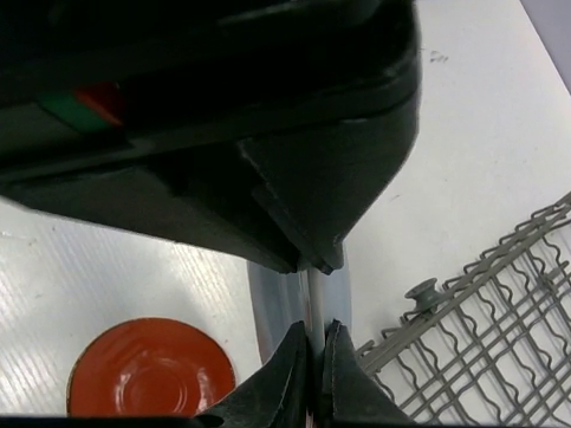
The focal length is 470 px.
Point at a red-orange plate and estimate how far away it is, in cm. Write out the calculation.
Position in the image: (151, 365)
Edges: (75, 367), (231, 367)
Size in the image = 231 - 75 = 156 px
Actual size ≈ 11.2 cm
Depth = focal length × actual size / size in the image = 470 × 11.2 / 156 = 33.7 cm
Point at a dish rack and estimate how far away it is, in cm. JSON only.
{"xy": [566, 330], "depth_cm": 51.9}
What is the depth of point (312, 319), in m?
0.136
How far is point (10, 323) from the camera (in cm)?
34.1
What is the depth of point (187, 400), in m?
0.363
